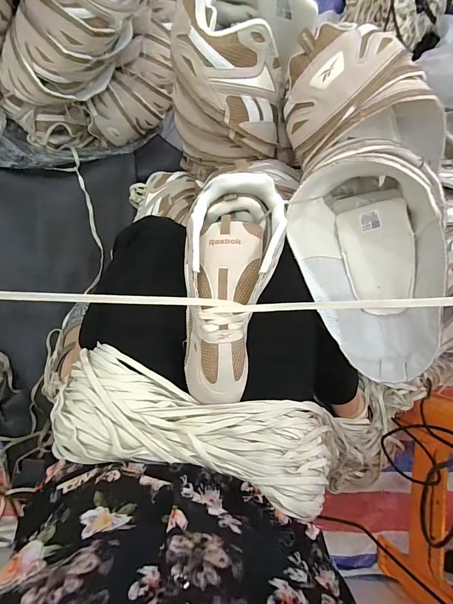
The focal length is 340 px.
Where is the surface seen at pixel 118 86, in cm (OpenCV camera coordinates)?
(-20.6, -41.1, 64.3)

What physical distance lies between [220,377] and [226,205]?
8.20 inches

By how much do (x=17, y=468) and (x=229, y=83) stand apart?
30.61 inches

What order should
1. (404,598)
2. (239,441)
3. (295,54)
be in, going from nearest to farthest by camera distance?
(239,441)
(295,54)
(404,598)

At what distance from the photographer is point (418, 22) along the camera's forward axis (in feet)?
2.54

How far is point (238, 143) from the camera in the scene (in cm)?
49.3

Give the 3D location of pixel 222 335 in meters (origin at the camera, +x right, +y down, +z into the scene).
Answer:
(-0.005, 0.038, 0.383)

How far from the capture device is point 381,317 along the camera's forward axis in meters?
0.44

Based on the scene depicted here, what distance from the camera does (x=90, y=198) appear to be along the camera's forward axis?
71.1 cm

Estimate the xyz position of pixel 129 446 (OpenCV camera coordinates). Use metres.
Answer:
(-0.107, 0.159, 0.369)

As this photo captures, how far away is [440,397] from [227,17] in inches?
29.00

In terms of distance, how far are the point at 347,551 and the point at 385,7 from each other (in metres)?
1.16

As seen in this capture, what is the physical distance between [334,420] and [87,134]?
0.75 m

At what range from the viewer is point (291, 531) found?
36.3 cm

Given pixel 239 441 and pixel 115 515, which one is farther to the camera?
pixel 239 441

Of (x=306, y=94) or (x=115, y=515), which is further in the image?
(x=306, y=94)

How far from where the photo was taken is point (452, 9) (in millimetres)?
789

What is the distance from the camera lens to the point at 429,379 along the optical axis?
0.67 metres

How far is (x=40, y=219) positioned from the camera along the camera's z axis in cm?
69.0

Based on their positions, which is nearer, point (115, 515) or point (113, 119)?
point (115, 515)

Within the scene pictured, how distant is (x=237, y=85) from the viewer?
1.396 feet

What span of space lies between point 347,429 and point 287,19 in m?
0.60

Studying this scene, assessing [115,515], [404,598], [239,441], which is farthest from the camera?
[404,598]
